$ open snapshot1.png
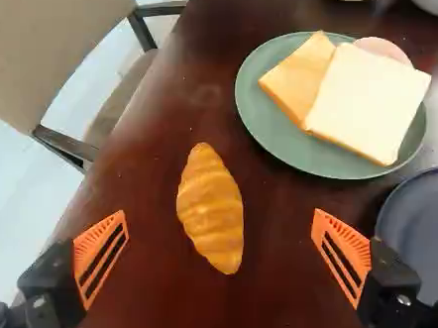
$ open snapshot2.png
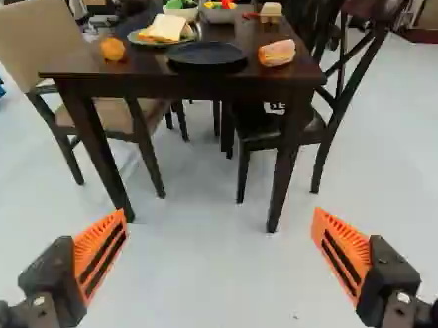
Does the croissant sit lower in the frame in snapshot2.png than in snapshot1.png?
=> No.
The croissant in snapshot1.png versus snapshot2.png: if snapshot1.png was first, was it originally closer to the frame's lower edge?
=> Yes.
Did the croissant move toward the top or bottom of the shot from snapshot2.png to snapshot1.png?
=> Bottom.
